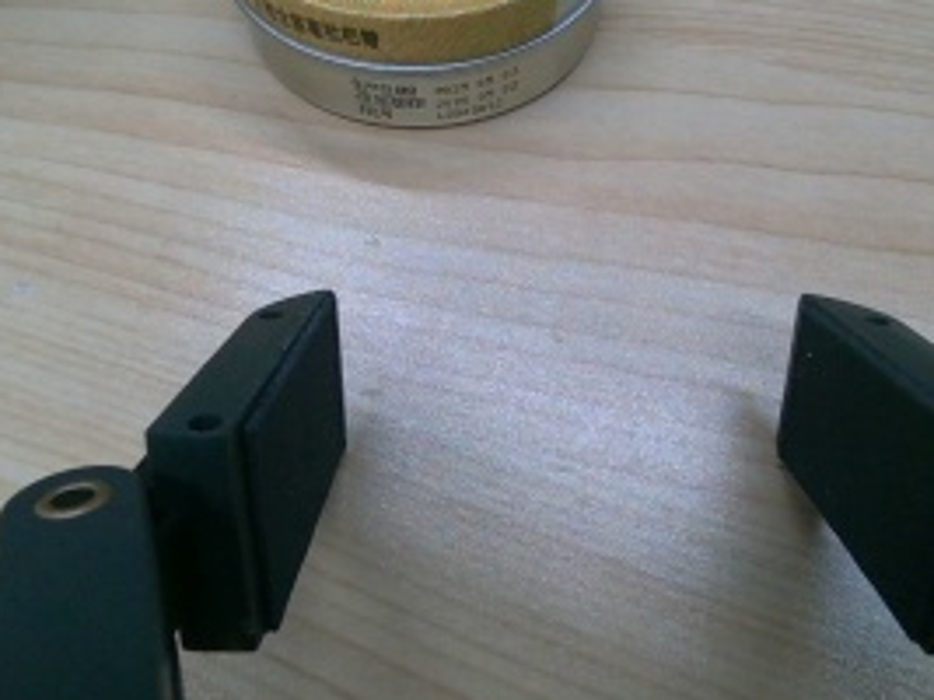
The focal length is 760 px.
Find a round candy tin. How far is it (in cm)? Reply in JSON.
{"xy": [418, 1], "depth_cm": 11.7}
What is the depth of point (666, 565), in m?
0.099
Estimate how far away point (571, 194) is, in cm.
12.9
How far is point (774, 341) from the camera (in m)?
0.115
